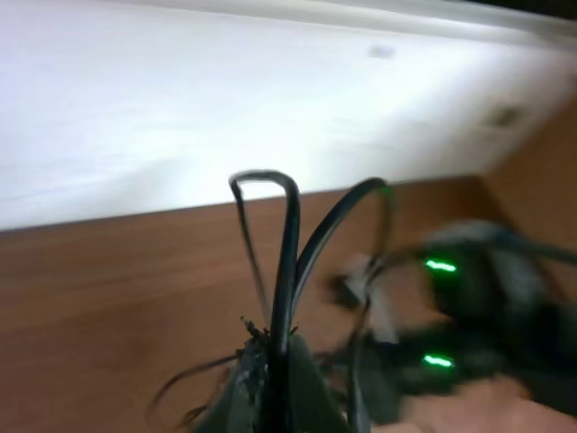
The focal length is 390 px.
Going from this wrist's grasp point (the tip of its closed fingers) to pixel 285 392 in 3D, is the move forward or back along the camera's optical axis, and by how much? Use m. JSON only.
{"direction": "back", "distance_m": 0.028}

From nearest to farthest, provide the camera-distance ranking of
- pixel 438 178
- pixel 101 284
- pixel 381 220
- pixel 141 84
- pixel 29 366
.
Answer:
1. pixel 141 84
2. pixel 29 366
3. pixel 101 284
4. pixel 381 220
5. pixel 438 178

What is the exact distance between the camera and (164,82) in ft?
1.50

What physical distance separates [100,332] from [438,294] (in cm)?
45.4

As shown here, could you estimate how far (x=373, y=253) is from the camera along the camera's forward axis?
2.584 feet

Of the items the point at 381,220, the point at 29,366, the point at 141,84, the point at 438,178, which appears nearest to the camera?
the point at 141,84

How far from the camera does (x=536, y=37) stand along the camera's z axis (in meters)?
0.66

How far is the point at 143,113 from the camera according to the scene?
1.591 feet

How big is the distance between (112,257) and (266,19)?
412 millimetres

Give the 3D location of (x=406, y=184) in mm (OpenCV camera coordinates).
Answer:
(287, -77, 948)

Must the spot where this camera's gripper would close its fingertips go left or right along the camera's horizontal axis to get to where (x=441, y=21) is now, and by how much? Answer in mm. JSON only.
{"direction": "right", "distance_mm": 216}

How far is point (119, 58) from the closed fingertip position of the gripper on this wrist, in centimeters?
41.7

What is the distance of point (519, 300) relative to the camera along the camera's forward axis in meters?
0.28

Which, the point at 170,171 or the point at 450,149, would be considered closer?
the point at 170,171

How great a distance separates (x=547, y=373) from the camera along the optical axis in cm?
24.7

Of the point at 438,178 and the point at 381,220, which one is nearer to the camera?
the point at 381,220

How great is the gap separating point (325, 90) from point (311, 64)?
0.06 m

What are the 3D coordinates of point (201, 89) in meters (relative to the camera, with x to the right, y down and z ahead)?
(-0.110, -0.159, 0.489)

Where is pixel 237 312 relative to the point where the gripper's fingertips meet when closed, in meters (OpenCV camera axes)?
(-0.080, 0.118, 0.525)

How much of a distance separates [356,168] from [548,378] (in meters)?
0.60

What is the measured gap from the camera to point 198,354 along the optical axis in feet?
1.85

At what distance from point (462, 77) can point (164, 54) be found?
1.677 ft

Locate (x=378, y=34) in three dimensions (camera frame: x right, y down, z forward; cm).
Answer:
(12.0, -24.5, 52.4)

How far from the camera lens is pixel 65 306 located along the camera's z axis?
0.54 metres

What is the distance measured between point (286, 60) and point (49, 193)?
1.215 feet

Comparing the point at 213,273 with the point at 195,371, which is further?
the point at 213,273

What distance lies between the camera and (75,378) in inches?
19.51
